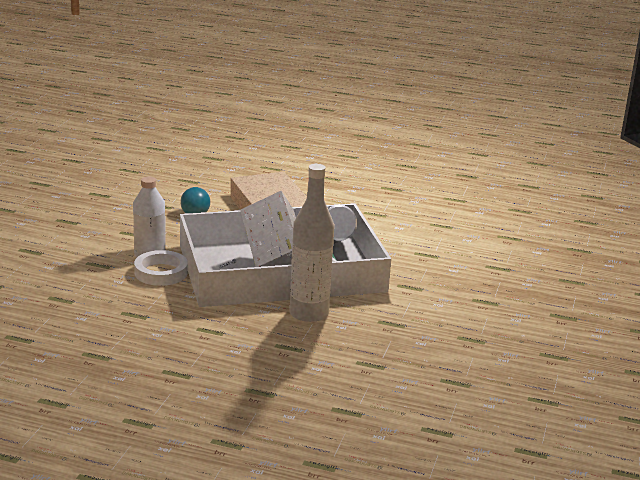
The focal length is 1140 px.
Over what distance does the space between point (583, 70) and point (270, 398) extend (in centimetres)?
211.5

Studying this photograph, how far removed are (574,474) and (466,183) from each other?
1.122 metres

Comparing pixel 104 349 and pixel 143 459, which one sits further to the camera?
pixel 104 349

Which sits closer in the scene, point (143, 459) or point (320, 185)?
point (143, 459)

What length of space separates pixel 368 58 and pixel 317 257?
1.671 m

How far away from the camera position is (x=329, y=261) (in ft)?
6.940

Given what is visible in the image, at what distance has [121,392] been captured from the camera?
191.4cm

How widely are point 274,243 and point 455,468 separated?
25.32 inches

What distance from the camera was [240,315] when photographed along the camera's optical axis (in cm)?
216.1

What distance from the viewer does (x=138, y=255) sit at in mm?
2339

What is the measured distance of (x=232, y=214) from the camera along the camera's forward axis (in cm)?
239.5

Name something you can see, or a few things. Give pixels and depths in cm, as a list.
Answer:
- ball (195, 200): 249.3 cm
- box (270, 230): 225.0 cm

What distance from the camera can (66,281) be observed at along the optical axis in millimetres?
2244

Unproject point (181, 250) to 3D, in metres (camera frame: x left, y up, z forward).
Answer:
(0.290, -0.022, 2.385)

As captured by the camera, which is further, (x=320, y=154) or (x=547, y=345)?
(x=320, y=154)

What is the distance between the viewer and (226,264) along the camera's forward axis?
2322 mm

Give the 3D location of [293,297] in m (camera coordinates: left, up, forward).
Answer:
(0.050, -0.108, 2.148)

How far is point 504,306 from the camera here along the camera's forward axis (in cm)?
224.4
